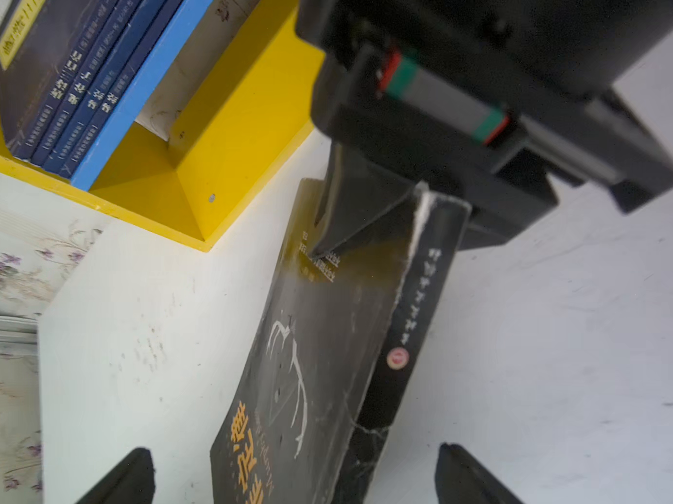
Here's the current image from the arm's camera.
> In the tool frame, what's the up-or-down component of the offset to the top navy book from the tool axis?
13.3 cm up.
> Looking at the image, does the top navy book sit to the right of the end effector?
No.
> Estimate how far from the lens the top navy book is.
22.9 cm.
